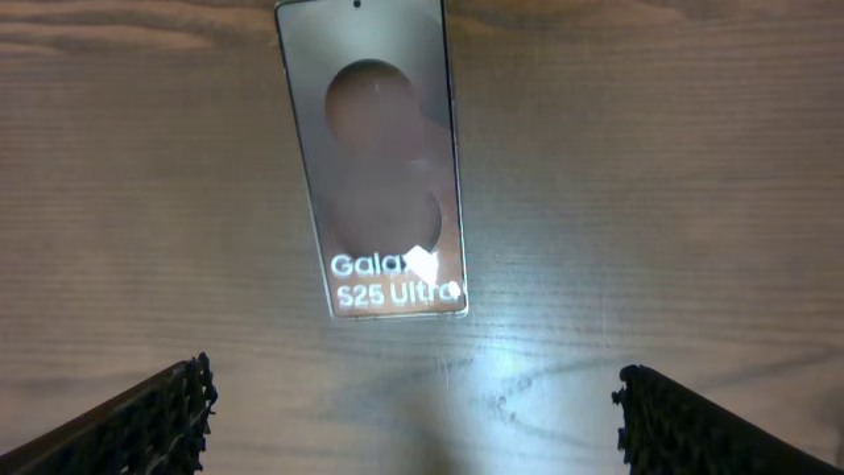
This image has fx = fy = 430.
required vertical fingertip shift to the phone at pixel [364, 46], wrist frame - up: 65 millimetres
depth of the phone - 199 millimetres
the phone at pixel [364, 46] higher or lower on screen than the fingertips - higher
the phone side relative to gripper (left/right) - left
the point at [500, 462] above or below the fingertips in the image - below
